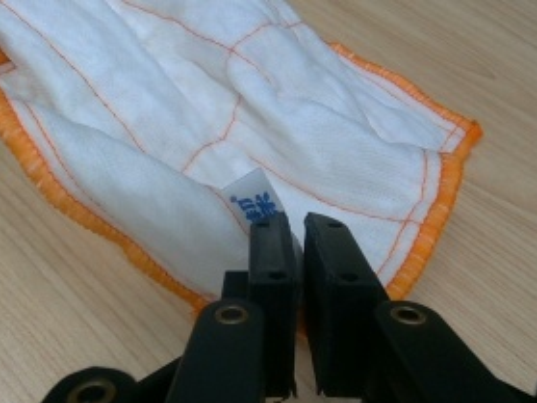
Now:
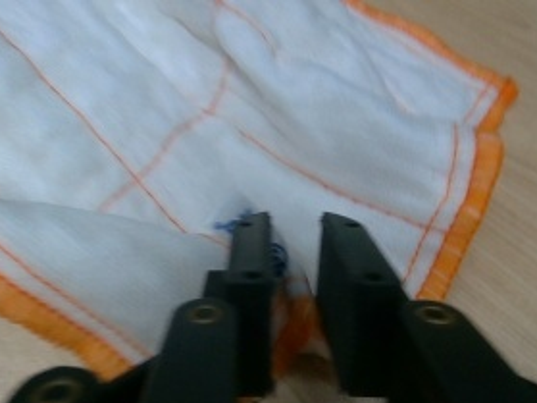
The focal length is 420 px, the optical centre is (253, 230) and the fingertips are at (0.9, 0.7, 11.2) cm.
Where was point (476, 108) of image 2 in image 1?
[446, 145]
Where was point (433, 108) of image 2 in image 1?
[409, 142]
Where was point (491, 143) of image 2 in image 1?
[453, 160]
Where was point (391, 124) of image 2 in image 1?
[376, 145]
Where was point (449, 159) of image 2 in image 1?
[421, 171]
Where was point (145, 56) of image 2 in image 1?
[176, 86]
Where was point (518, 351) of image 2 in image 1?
[486, 346]
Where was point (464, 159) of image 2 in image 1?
[433, 170]
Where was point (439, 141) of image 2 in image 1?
[413, 158]
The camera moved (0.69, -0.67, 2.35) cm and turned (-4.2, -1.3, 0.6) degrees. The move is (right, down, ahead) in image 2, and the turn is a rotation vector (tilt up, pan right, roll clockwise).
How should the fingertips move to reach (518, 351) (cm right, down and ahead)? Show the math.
Same point in image 1: (486, 346)
Lens distortion: small
With the camera's turn undone = (486, 346) rotated by (4.2, 1.3, -0.6) degrees = (496, 312)
Parallax in y = 312 − 351 = -39 px
Pixels from centre = 312 − 230 = 82 px
Depth = (focal length × move down − pixels from centre × move ahead) / parallax = (420 × (-0.67) − 82 × 2.35) / (-39) = (-281.4 − 192.7) / (-39) = -474.1 / (-39) = 12.2 cm
Right of the camera = (x − centre x) × depth / focal length = (518 − 253) × 12.2 / 420 = 7.7 cm
Down from the camera = (y − centre y) × depth / focal length = (351 − 230) × 12.2 / 420 = 3.5 cm
From the fingertips = (right, down, depth) − fingertips = (7.7, 3.5, 12.2) − (0.9, 0.7, 11.2) = (6.8, 2.8, 1.0) cm
Between the fingers? no
